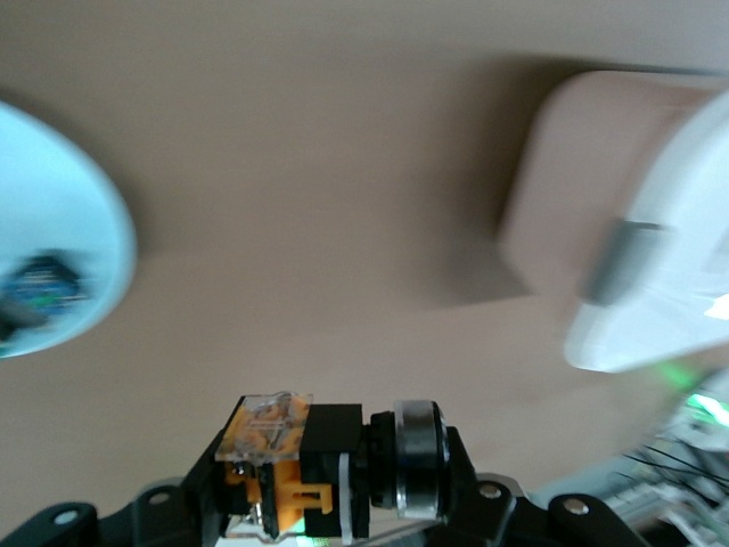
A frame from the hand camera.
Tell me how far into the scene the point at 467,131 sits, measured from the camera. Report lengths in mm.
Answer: approximately 364 millimetres
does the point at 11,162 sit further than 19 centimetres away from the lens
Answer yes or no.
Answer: yes
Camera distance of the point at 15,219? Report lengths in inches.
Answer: approximately 10.8 inches
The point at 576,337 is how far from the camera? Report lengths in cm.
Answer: approximately 33.0 centimetres
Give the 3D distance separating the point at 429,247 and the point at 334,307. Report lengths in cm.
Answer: approximately 10.8 centimetres
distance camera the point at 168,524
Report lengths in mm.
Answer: approximately 98 millimetres
